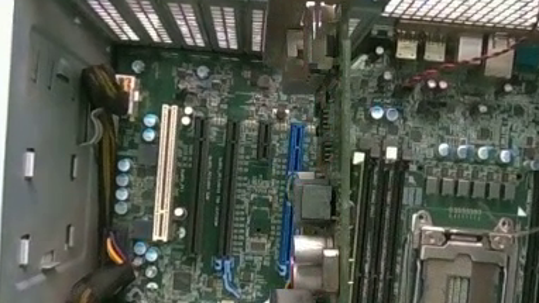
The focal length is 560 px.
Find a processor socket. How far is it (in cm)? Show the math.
Pixel: (457, 296)
Edges: (407, 286), (513, 295)
Size in the image = √((513 - 407)² + (295 - 286)²) = 106 px
Actual size ≈ 7.2 cm
Depth = focal length × actual size / size in the image = 560 × 7.2 / 106 = 38.0 cm
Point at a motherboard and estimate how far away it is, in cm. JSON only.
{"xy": [473, 155], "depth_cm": 36.2}
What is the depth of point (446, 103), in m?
0.353
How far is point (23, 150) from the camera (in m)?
0.233
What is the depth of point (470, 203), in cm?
36.4
